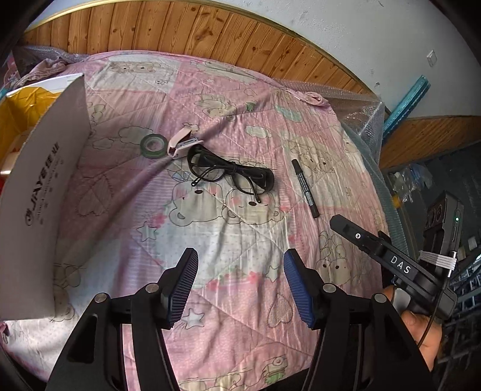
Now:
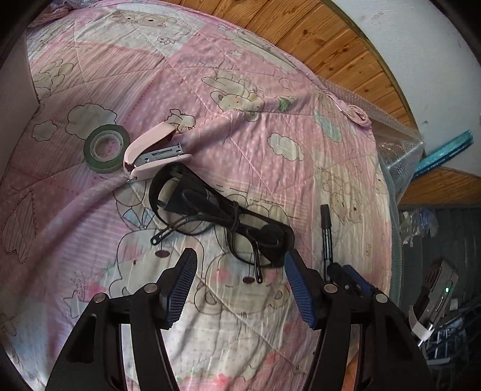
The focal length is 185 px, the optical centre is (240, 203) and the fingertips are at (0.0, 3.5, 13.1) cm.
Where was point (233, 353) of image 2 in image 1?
[255, 252]
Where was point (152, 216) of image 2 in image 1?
[188, 174]
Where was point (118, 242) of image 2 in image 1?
[172, 189]
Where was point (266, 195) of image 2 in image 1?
[251, 158]
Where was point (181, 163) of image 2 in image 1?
[199, 144]
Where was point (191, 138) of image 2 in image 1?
[200, 135]
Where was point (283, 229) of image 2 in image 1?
[264, 170]
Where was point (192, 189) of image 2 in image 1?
[209, 154]
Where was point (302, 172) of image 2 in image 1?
[272, 144]
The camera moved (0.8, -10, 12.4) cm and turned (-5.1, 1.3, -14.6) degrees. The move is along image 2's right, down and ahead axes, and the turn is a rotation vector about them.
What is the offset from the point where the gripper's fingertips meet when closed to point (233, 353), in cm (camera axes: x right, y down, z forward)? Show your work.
In image 1: (255, 252)
Lens distortion: too large to triangulate
Depth ≈ 14.3 cm
Right of the camera ≈ -0.7 cm
Down from the camera ≈ 15.3 cm
From the fingertips = (right, down, depth) - fingertips = (-0.7, 15.3, 14.3) - (0.0, 3.5, 13.1) = (-0.7, 11.8, 1.2) cm
Is that point where the fingertips would close? no
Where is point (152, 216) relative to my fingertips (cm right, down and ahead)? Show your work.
In image 1: (188, 174)
Lens distortion: small
With the camera's turn undone = (188, 174) rotated by (5.1, -1.3, 14.6) degrees = (194, 144)
Shift in y = 144 - 216 = -72 px
Pixels from centre = 144 - 203 = -59 px
Depth = (focal length * move down - pixels from centre * move ahead) / shift = (185 * (-10) - (-59) * 12.4) / (-72) = (-1850 - (-731.6)) / (-72) = -1118.4 / (-72) = 15.5 cm
Right of the camera ≈ -8.0 cm
Down from the camera ≈ 1.1 cm
From the fingertips = (right, down, depth) - fingertips = (-8.0, 1.1, 15.5) - (0.0, 3.5, 13.1) = (-8.0, -2.4, 2.4) cm
Is that point where the fingertips would close? no
